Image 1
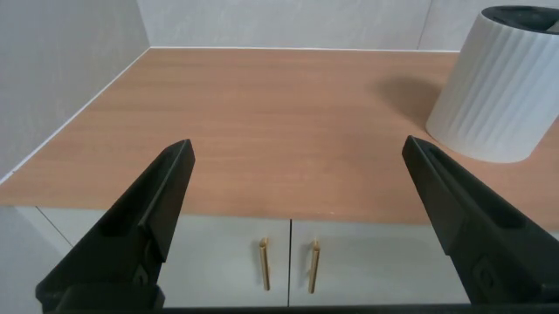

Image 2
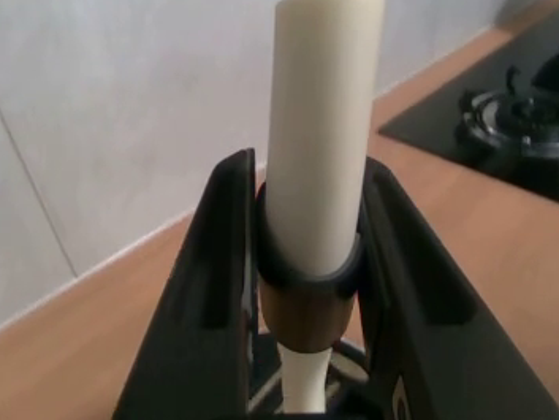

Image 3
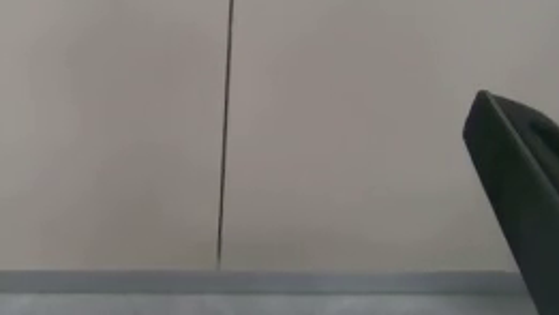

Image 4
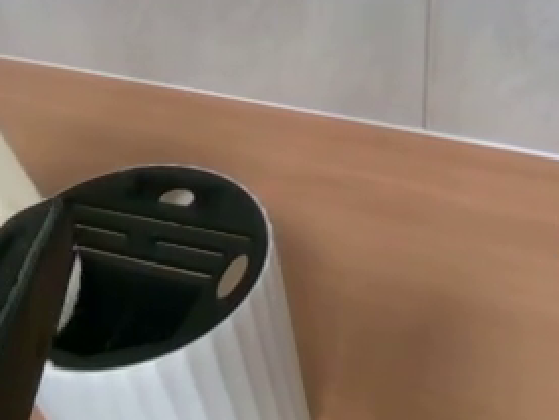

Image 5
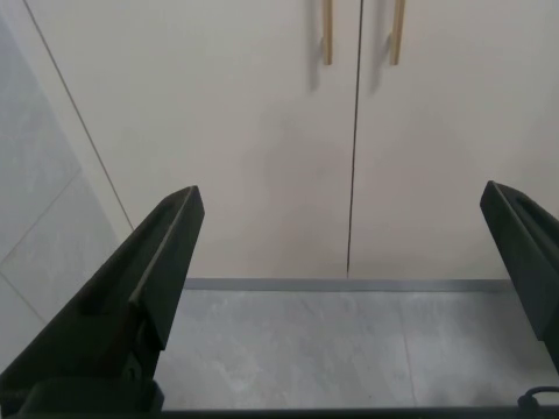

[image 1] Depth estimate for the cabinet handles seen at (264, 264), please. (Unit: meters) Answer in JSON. {"result_m": 0.462}
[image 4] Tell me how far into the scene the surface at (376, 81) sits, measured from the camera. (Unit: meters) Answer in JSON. {"result_m": 0.705}
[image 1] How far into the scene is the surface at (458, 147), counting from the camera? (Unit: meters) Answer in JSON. {"result_m": 0.471}
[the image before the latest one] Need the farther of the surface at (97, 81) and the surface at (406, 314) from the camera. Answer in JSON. {"result": "surface at (97, 81)"}
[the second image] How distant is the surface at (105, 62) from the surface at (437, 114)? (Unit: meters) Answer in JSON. {"result_m": 0.516}
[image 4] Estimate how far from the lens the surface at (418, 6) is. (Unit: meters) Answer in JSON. {"result_m": 0.632}
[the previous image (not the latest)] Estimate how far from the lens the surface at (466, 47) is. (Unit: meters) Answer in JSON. {"result_m": 0.633}
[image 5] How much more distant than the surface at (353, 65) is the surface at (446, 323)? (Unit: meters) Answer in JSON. {"result_m": 0.332}
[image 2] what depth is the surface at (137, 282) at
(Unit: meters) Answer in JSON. {"result_m": 0.633}
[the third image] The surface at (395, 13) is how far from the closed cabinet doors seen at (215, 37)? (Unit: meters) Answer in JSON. {"result_m": 0.152}
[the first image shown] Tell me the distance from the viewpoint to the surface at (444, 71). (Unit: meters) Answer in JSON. {"result_m": 0.716}
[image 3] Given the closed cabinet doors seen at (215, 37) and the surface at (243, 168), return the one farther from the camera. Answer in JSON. {"result": "surface at (243, 168)"}
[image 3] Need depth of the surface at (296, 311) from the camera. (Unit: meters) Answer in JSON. {"result_m": 0.931}
